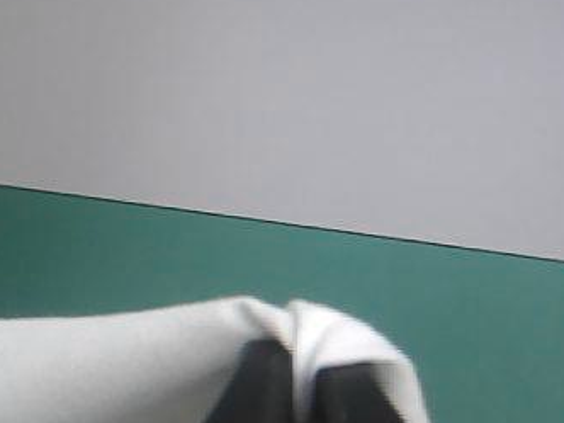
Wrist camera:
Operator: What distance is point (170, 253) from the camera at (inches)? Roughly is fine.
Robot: around 25 inches
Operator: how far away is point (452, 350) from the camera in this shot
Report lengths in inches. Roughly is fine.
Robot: around 24 inches
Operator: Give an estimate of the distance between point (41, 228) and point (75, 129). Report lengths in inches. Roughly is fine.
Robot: around 4 inches
